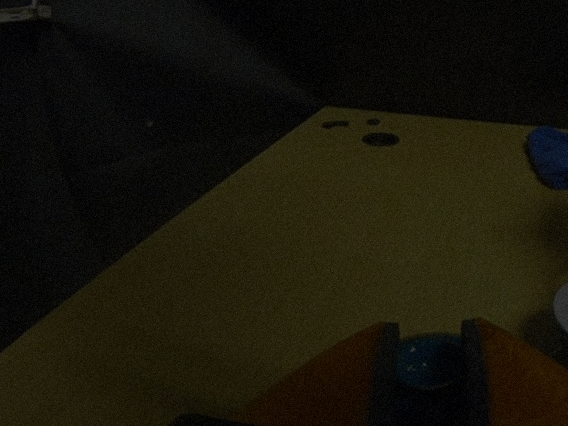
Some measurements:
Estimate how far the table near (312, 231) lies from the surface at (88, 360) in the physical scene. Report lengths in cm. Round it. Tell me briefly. roughly 25 cm
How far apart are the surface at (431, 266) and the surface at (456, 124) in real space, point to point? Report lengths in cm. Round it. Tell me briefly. Close to 41 cm.
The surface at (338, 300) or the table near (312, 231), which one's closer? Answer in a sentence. The surface at (338, 300) sits closer.
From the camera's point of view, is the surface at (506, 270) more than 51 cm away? Nope
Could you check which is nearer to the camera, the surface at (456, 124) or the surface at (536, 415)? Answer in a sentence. The surface at (536, 415) sits closer.
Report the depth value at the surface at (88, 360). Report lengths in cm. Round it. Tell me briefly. 28 cm.
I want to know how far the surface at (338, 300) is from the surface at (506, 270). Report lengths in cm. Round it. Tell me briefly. Looks like 14 cm.
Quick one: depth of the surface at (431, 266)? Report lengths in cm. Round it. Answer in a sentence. The surface at (431, 266) sits about 35 cm away.
